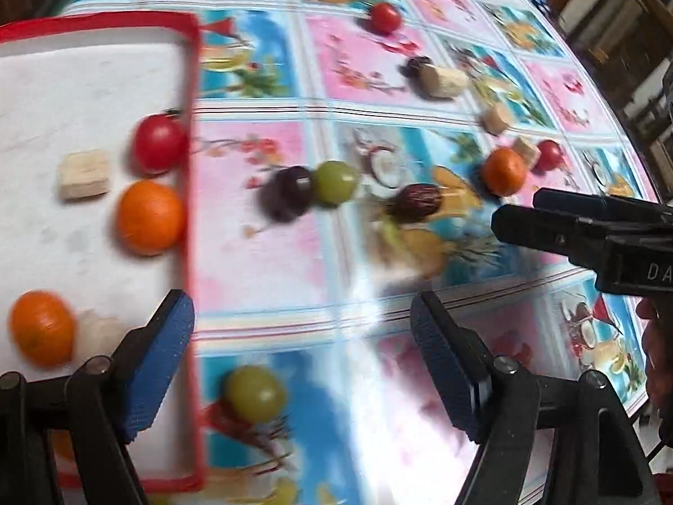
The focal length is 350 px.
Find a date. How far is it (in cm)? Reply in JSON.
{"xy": [416, 200], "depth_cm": 19.8}
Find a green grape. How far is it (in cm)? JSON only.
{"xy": [334, 183], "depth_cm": 19.0}
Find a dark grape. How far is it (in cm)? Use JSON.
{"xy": [287, 192], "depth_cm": 18.0}
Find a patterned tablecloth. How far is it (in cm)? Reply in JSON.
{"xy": [272, 248], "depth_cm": 18.6}
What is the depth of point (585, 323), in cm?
19.6
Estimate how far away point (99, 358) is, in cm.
7.2
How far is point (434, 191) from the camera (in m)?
0.202
